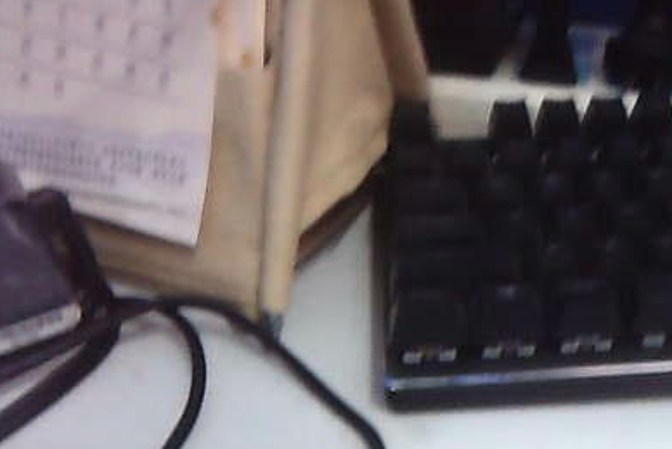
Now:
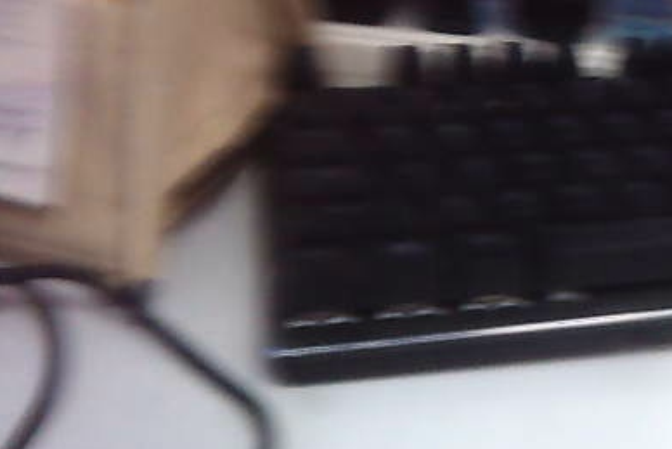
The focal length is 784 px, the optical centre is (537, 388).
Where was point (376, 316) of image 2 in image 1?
[481, 354]
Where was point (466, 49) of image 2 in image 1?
[573, 104]
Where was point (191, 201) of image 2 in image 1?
[316, 242]
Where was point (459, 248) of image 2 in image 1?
[560, 294]
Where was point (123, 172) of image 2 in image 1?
[265, 217]
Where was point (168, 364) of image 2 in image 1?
[295, 390]
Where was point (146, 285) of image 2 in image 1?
[280, 317]
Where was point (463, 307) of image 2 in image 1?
[560, 348]
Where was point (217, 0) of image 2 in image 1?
[352, 64]
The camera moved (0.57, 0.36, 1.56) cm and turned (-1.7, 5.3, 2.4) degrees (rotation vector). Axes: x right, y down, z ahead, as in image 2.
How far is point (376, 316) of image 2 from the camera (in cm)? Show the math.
Match in image 1: (481, 354)
Lens distortion: small
With the camera's turn undone = (481, 354) rotated by (1.7, -5.3, -2.4) degrees = (405, 334)
Shift in x = 405 − 376 = 29 px
Pixels from centre = 405 − 537 = -132 px
Depth = (focal length × move right − pixels from centre × move ahead) ÷ shift = (784 × 0.57 − (-132) × 1.56) ÷ 29 = (446.88 − (-205.92)) ÷ 29 = 652.8 ÷ 29 = 22.5 cm
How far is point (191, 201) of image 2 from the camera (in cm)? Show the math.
Match in image 1: (316, 242)
Lens distortion: small
With the camera's turn undone = (316, 242) rotated by (1.7, -5.3, -2.4) degrees = (227, 224)
Shift in x = 227 − 191 = 36 px
Pixels from centre = 227 − 537 = -310 px
Depth = (focal length × move right − pixels from centre × move ahead) ÷ shift = (784 × 0.57 − (-310) × 1.56) ÷ 36 = (446.88 − (-483.6)) ÷ 36 = 930.48 ÷ 36 = 25.8 cm
